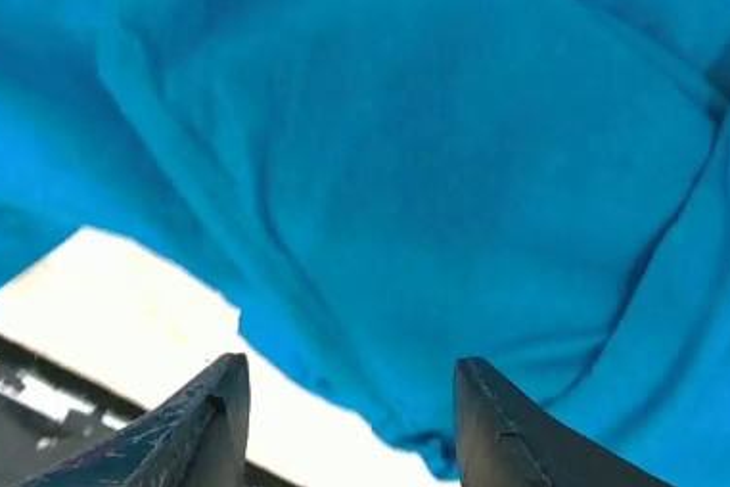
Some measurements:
Checking: how far is the cloth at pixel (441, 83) from my camera right now? Use a full sentence.
In camera coordinates, the cloth has a depth of 166 mm.
Is the cloth positioned to the left or right of the gripper in this frame? Use a full sentence.
Compared with the jaws, the cloth is off to the right.
